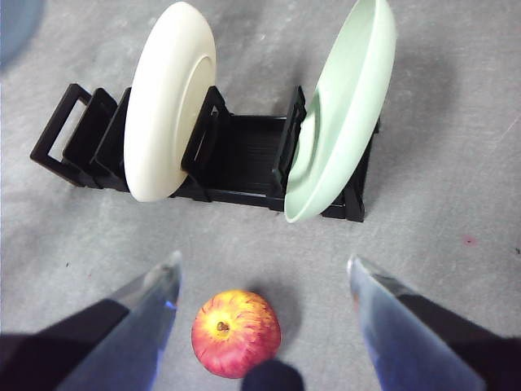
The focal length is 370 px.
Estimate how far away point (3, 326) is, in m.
0.447
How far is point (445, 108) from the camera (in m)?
0.386
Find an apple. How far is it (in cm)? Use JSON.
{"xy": [237, 332], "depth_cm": 29.4}
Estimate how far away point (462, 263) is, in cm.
31.8
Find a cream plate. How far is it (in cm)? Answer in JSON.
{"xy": [167, 101], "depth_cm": 29.5}
